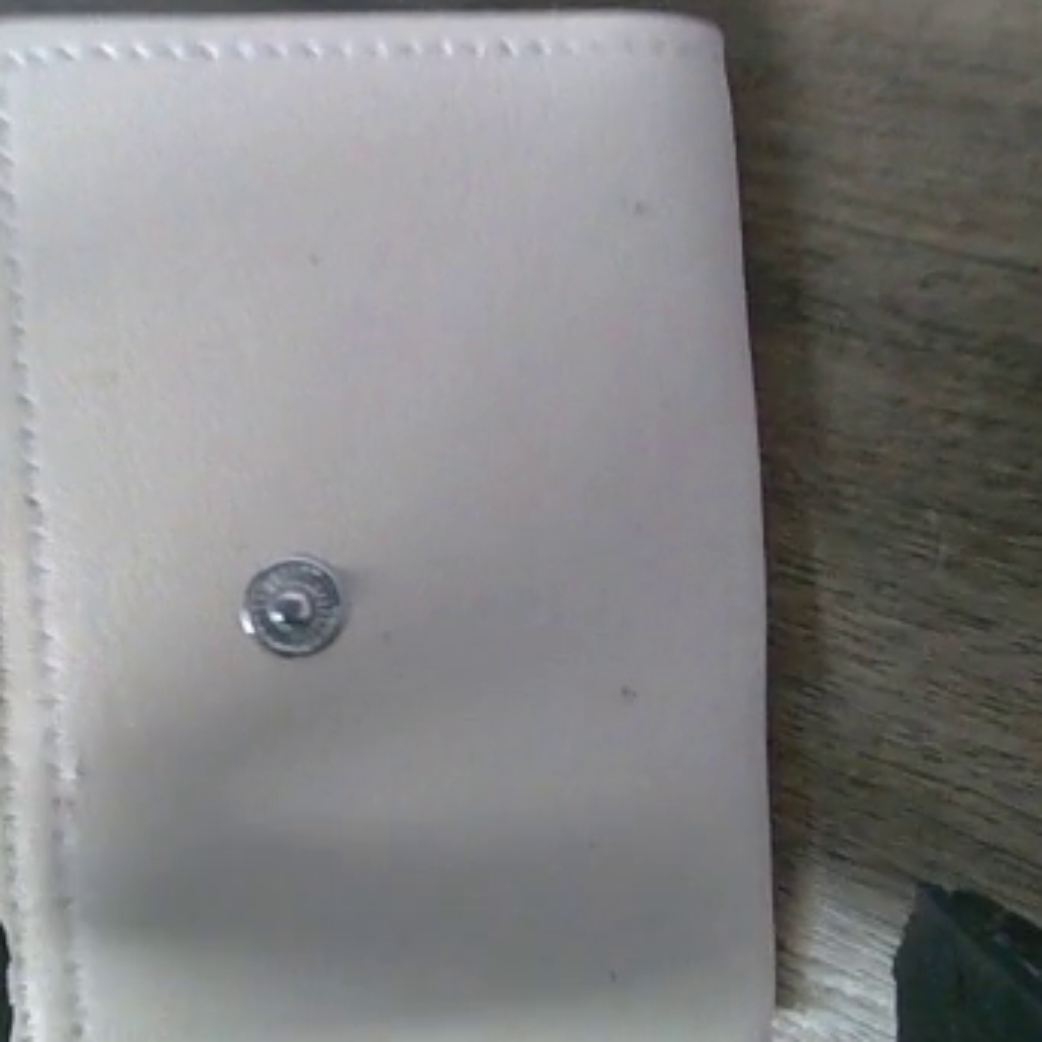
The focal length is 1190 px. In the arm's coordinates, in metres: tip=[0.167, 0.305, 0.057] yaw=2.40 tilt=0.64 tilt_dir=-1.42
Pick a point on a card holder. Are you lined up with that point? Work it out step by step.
Card holder: at (355, 383)
Going straight down, the gripper lands at: (538, 899)
Offset right in the picture ~ -0.013 m
Offset up in the picture ~ 0.047 m
Picture right, in the arm's axes = (cos(yaw), sin(yaw)) = (cos(2.40), sin(2.40)) = (-0.737, 0.675)
Picture up, in the arm's axes = (-sin(yaw), cos(yaw)) = (-0.675, -0.737)
Move = offset right * picture right + offset up * picture up = -0.013 * (-0.737, 0.675) + 0.047 * (-0.675, -0.737) = (-0.022, -0.043) m
New position = tip + move = (0.167, 0.305) + (-0.022, -0.043) = (0.145, 0.262) m
Length of the move = sqrt((-0.022)**2 + (-0.043)**2) = 0.048 m
Lined up (within 0.02 m)? 0.048 >= 0.02, so no
